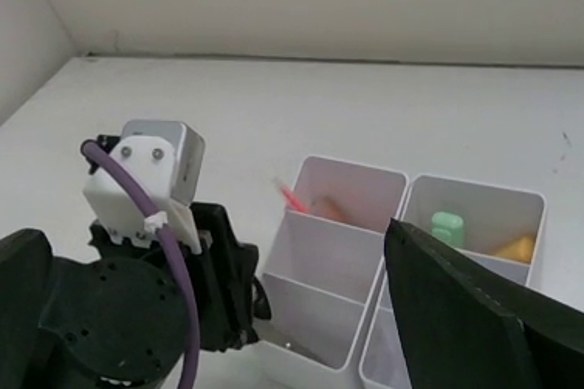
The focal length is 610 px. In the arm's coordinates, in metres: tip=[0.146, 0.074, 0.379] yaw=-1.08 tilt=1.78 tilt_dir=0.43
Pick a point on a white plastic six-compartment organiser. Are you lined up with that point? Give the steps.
White plastic six-compartment organiser: at (324, 267)
Where the gripper would land if lowered vertically: below the picture
Gap right in the picture ≈ -0.010 m
Gap up in the picture ≈ 0.259 m
Picture right, in the arm's axes = (cos(yaw), sin(yaw)) = (cos(-1.08), sin(-1.08)) = (0.471, -0.882)
Picture up, in the arm's axes = (-sin(yaw), cos(yaw)) = (0.882, 0.471)
Move = gap right · picture right + gap up · picture up = -0.010 · (0.471, -0.882) + 0.259 · (0.882, 0.471) = (0.224, 0.131) m
Goal = tip + move = (0.146, 0.074) + (0.224, 0.131) = (0.370, 0.205) m
Length of the move = √(0.224² + 0.131²) = 0.259 m
Lined up (within 0.02 m)? 0.259 ≥ 0.02, so no
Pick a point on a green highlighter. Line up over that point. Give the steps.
Green highlighter: at (445, 225)
Where the gripper would land if lowered vertically: below the picture
Gap right in the picture ≈ 0.089 m
Gap up in the picture ≈ 0.218 m
Picture right, in the arm's axes = (cos(yaw), sin(yaw)) = (cos(-1.08), sin(-1.08)) = (0.471, -0.882)
Picture up, in the arm's axes = (-sin(yaw), cos(yaw)) = (0.882, 0.471)
Move = gap right · picture right + gap up · picture up = 0.089 · (0.471, -0.882) + 0.218 · (0.882, 0.471) = (0.234, 0.024) m
Goal = tip + move = (0.146, 0.074) + (0.234, 0.024) = (0.380, 0.098) m
Length of the move = √(0.234² + 0.024²) = 0.235 m
Lined up to begin with (within 0.02 m)? 0.235 ≥ 0.02, so no
